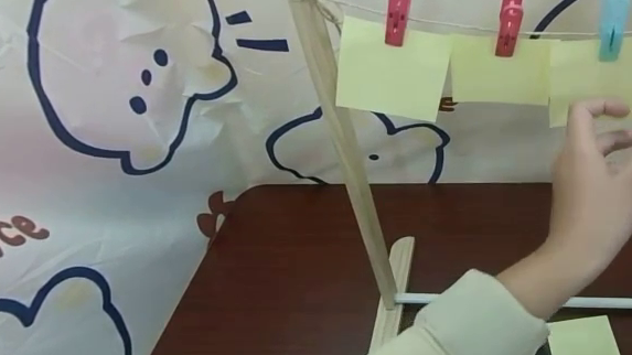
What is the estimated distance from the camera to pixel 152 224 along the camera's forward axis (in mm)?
689

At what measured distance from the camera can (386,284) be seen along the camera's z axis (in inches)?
23.95

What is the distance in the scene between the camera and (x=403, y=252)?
0.70m

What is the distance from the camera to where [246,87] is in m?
0.71

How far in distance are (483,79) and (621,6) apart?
11.2 cm

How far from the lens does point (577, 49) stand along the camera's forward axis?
12.90 inches

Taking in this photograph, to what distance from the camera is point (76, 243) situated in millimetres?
587

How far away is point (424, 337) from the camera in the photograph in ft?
0.99

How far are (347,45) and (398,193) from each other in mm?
501

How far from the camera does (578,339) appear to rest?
545mm

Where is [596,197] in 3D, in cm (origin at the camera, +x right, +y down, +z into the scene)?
(17.1, 1.4, 29.7)

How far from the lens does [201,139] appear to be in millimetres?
742

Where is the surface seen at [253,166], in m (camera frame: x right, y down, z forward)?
(-0.089, -0.019, 0.844)

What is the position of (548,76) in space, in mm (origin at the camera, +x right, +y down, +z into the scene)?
(160, -80, 345)
